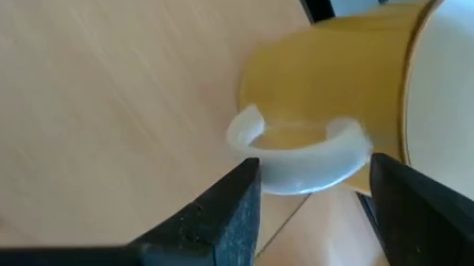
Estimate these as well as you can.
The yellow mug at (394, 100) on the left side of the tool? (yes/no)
No

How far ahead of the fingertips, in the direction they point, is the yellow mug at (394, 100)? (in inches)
0.9

